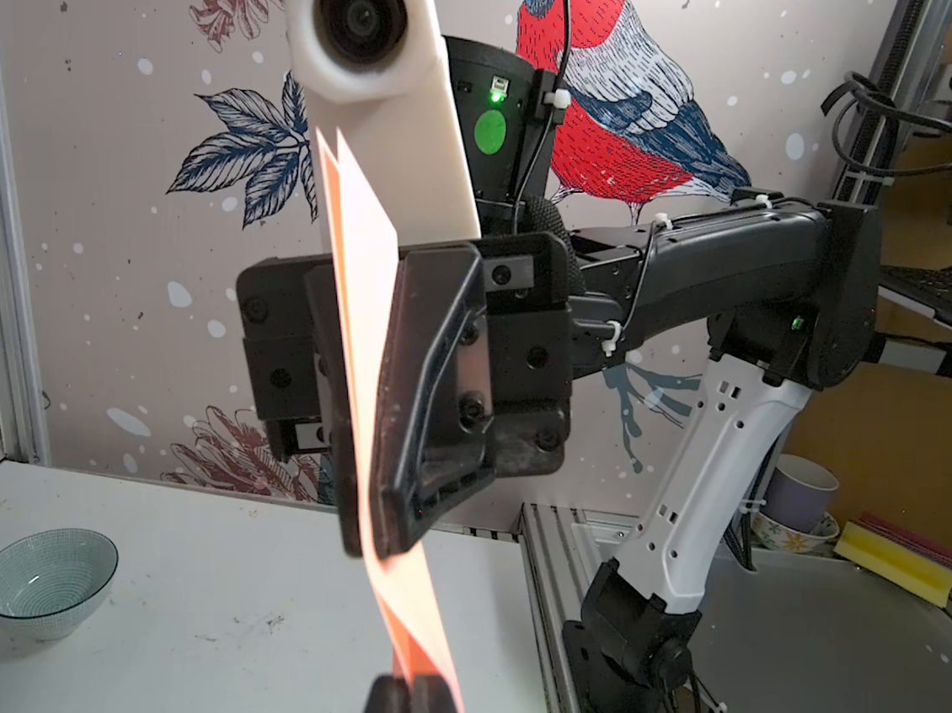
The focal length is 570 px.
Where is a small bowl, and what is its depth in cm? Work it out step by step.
Pixel: (775, 534)
Endpoints: (753, 531), (838, 534)
Size in the image = √((838 - 753)² + (534 - 531)²) = 85 px
True size ≈ 11.9 cm
Distance from the camera = focal length × true size / size in the image = 570 × 11.9 / 85 = 79.8 cm
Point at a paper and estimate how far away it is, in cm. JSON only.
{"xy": [359, 226], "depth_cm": 11.1}
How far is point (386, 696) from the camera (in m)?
0.085
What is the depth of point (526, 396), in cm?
17.5
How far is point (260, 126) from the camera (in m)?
0.668
